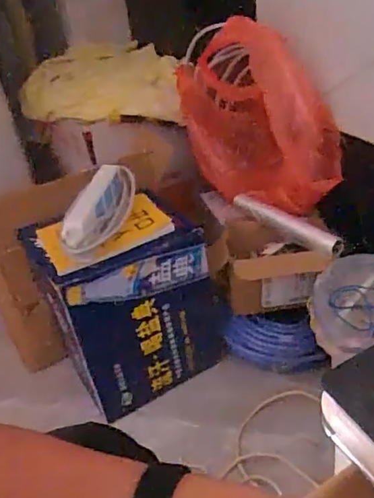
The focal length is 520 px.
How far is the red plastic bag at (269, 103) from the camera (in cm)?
107.1
